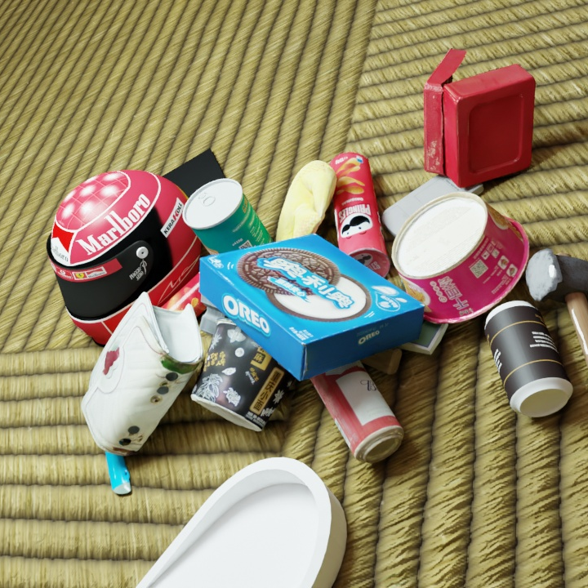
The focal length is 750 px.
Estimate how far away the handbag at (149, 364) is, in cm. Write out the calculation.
Opposite edges: (191, 307), (100, 448)
Real size across the view ≈ 23.1 cm
Apparent size = √((191 - 100)² + (448 - 307)²) = 168 px
Distance = focal length × real size / apparent size = 750 × 23.1 / 168 = 103.1 cm
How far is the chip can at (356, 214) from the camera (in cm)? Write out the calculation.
Opposite edges: (353, 152), (380, 275)
Real size across the view ≈ 19.3 cm
Apparent size = √((380 - 353)² + (275 - 152)²) = 126 px
Distance = focal length × real size / apparent size = 750 × 19.3 / 126 = 114.9 cm
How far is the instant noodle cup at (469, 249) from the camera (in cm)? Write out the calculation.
Opposite edges: (408, 290), (520, 223)
Real size across the view ≈ 16.8 cm
Apparent size = √((520 - 408)² + (290 - 223)²) = 131 px
Distance = focal length × real size / apparent size = 750 × 16.8 / 131 = 96.2 cm
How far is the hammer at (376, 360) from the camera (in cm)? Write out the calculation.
Opposite edges: (200, 324), (393, 373)
Real size across the view ≈ 28.1 cm
Apparent size = √((393 - 200)² + (373 - 324)²) = 199 px
Distance = focal length × real size / apparent size = 750 × 28.1 / 199 = 105.9 cm
